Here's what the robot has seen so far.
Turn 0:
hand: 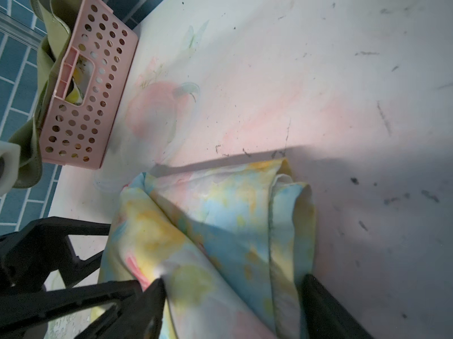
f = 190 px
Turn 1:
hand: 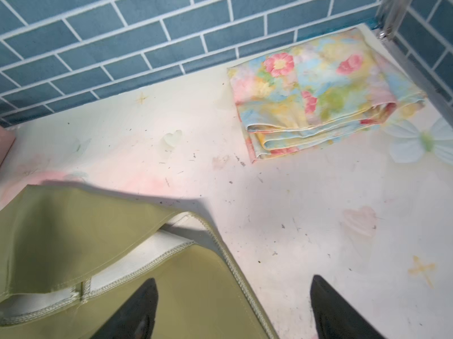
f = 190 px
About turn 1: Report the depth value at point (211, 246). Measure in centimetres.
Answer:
24.2 centimeters
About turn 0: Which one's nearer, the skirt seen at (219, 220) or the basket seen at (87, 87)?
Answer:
the skirt
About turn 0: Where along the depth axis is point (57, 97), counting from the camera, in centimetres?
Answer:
27.6 centimeters
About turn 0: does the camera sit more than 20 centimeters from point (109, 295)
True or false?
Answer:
false
